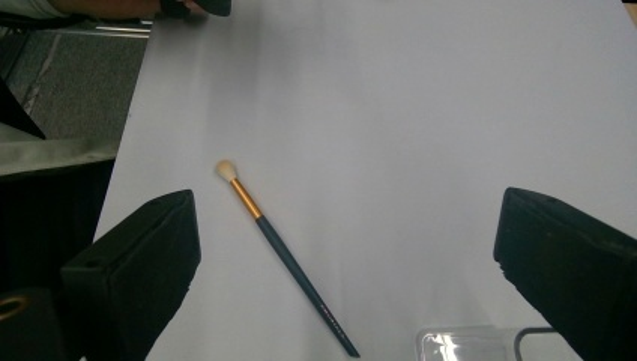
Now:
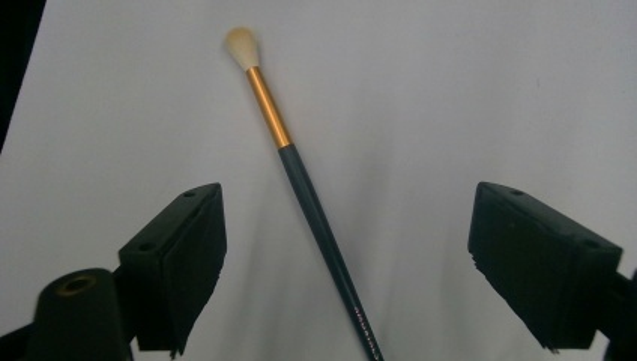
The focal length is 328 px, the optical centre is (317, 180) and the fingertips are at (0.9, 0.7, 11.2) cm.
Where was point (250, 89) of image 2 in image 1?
[233, 191]
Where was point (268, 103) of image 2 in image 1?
[245, 195]
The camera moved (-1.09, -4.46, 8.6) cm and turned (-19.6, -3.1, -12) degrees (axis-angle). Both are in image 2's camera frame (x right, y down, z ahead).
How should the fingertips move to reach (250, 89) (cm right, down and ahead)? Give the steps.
Match in image 1: (233, 191)
Lens distortion: small
Without the rotation = (233, 191) rotated by (19.6, 3.1, 12) degrees = (259, 60)
Disparity in y = 60 - 89 = -29 px
Pixels from centre = 60 - 180 = -120 px
Depth = (focal length * move down - pixels from centre * move ahead) / disparity = (328 * (-4.46) - (-120) * 8.6) / (-29) = (-1462.88 - (-1032)) / (-29) = -430.88 / (-29) = 14.9 cm
Right of the camera = (x - centre x) * depth / focal length = (250 - 317) * 14.9 / 328 = -3.0 cm
Down from the camera = (y - centre y) * depth / focal length = (89 - 180) * 14.9 / 328 = -4.1 cm
From the fingertips = (right, down, depth) - fingertips = (-3.0, -4.1, 14.9) - (0.9, 0.7, 11.2) = (-3.9, -4.8, 3.7) cm
Between the fingers? no
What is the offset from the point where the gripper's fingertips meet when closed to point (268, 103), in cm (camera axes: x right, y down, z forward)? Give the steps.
Match in image 1: (245, 195)
Lens distortion: small
Without the rotation = (245, 195) rotated by (19.6, 3.1, 12) degrees = (271, 67)
Disparity in y = 67 - 103 = -36 px
Pixels from centre = 67 - 180 = -113 px
Depth = (focal length * move down - pixels from centre * move ahead) / disparity = (328 * (-4.46) - (-113) * 8.6) / (-36) = (-1462.88 - (-971.8)) / (-36) = -491.08 / (-36) = 13.6 cm
Right of the camera = (x - centre x) * depth / focal length = (268 - 317) * 13.6 / 328 = -2.0 cm
Down from the camera = (y - centre y) * depth / focal length = (103 - 180) * 13.6 / 328 = -3.2 cm
From the fingertips = (right, down, depth) - fingertips = (-2.0, -3.2, 13.6) - (0.9, 0.7, 11.2) = (-2.9, -3.9, 2.4) cm
Between the fingers? no
